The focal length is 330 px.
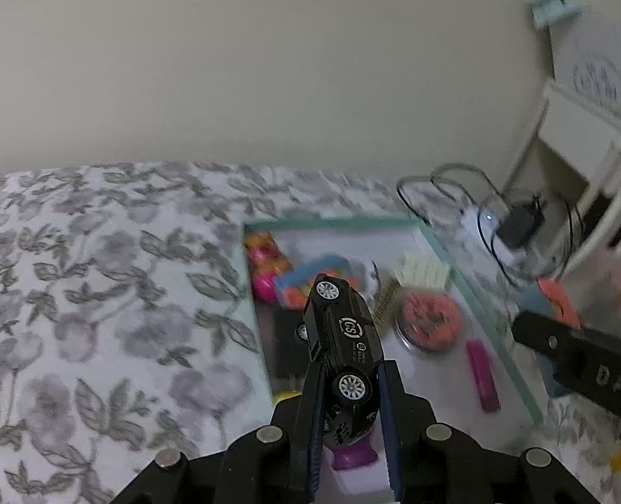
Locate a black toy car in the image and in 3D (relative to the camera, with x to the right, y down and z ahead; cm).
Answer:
(344, 347), at (1.2, 3.4, 11.5)

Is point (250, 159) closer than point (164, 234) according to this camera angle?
No

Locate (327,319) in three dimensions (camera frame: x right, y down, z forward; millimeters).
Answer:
(6, 26, 126)

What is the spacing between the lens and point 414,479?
5.8 cm

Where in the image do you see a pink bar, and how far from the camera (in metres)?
(482, 382), 0.272 metres

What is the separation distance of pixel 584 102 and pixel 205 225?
1.963 feet

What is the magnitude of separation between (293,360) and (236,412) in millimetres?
66

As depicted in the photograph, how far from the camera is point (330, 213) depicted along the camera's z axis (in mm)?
439

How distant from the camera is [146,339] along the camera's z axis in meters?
0.269

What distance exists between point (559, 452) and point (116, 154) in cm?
76.4

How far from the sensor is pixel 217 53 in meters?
0.424

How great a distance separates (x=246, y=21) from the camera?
15.65 inches

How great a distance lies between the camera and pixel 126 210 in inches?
15.49

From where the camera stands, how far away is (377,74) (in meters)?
0.469

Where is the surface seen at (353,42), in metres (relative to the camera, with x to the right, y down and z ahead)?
(0.055, -0.325, 0.433)

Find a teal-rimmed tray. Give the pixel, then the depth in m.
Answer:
(490, 331), 0.303 m

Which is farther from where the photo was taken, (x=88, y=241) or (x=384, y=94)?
(x=384, y=94)

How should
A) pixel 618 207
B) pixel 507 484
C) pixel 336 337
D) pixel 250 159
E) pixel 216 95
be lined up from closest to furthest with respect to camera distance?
pixel 507 484
pixel 336 337
pixel 618 207
pixel 216 95
pixel 250 159

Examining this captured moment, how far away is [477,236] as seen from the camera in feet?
1.525

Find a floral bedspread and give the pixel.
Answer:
(54,321)
